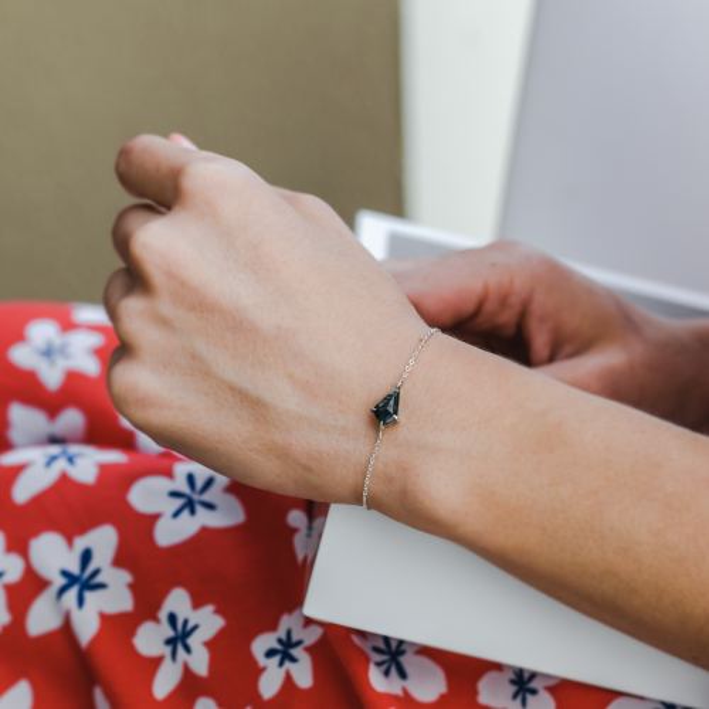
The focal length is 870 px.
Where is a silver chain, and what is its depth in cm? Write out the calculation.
Pixel: (382, 426)
Edges: (362, 505), (431, 328)
Size in the image = √((431 − 362)² + (505 − 328)²) = 190 px
Real size ≈ 5.6 cm
Distance = focal length × real size ÷ size in the image = 870 × 5.6 ÷ 190 = 25.6 cm
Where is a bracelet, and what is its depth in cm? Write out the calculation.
Pixel: (390, 411)
Edges: (362, 505), (431, 328)
Size in the image = √((431 − 362)² + (505 − 328)²) = 190 px
Real size ≈ 5.4 cm
Distance = focal length × real size ÷ size in the image = 870 × 5.4 ÷ 190 = 24.7 cm
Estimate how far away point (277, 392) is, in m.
0.254
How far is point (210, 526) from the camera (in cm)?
28.8
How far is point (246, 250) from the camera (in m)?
0.260
